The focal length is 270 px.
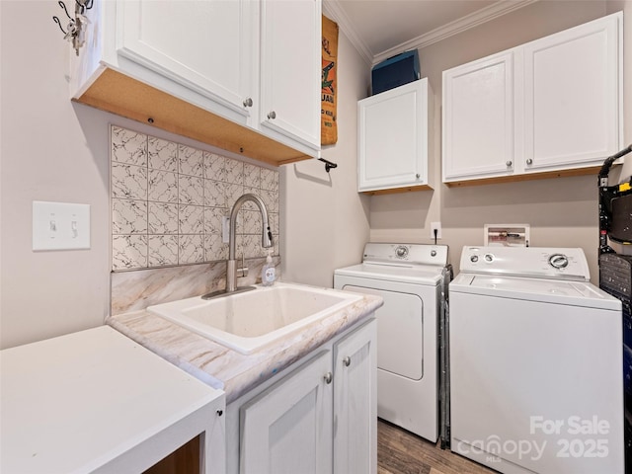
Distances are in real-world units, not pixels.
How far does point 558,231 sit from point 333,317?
6.21 feet

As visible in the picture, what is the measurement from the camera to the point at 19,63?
724 millimetres

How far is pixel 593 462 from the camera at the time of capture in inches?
47.6

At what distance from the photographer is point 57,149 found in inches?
30.8

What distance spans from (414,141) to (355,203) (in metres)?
0.67

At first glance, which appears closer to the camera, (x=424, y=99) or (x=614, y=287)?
(x=614, y=287)

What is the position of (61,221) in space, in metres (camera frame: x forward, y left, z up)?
(0.79, 0.75, 0.05)

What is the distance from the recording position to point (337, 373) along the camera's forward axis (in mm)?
897

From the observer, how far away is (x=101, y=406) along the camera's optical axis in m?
0.44

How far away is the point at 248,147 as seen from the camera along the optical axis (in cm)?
125

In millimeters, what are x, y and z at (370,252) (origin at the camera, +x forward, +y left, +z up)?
(2389, -494, -138)

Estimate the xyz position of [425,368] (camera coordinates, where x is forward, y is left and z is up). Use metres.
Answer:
(1.61, -0.66, -0.80)

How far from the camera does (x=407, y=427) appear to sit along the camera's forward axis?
5.55 feet

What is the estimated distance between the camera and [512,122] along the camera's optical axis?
1.71 m

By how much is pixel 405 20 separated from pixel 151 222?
2.39 m

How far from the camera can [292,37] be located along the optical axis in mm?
1137

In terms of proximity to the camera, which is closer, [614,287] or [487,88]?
[614,287]

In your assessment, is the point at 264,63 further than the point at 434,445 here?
No

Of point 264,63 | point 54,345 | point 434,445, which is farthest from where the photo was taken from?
point 434,445

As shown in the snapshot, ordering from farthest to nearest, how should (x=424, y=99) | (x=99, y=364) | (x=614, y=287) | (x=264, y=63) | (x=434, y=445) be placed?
(x=424, y=99) > (x=434, y=445) > (x=614, y=287) > (x=264, y=63) > (x=99, y=364)

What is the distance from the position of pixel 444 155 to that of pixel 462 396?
1577 millimetres

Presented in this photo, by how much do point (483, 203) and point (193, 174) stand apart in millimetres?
2070

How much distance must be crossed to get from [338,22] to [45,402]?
8.51 feet
